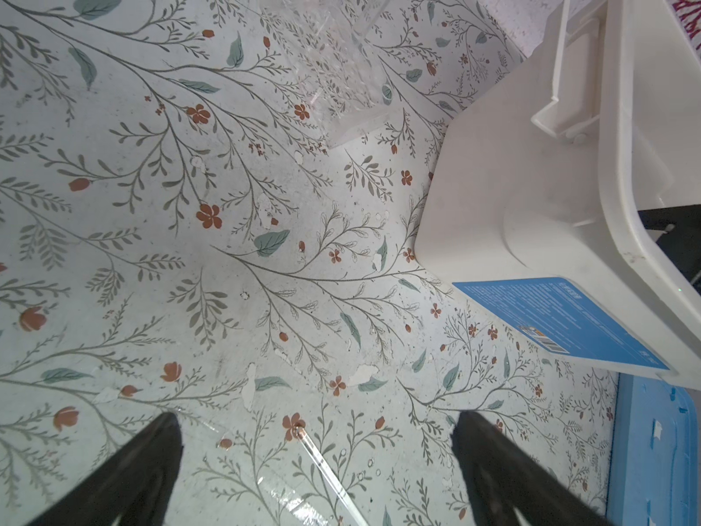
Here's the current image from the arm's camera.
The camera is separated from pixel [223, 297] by 20.9 cm.
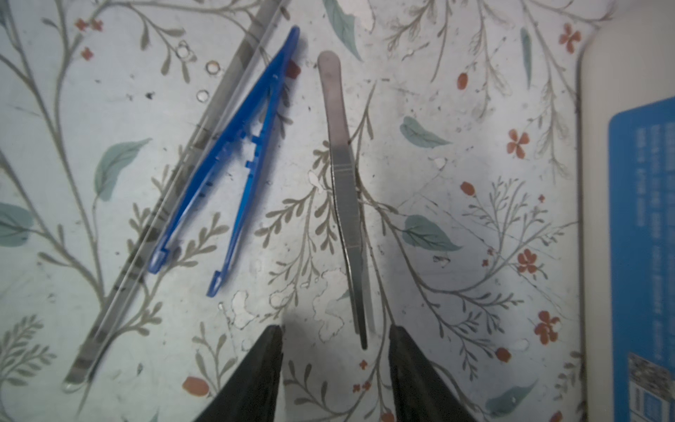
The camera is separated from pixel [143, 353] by 9.6 cm.
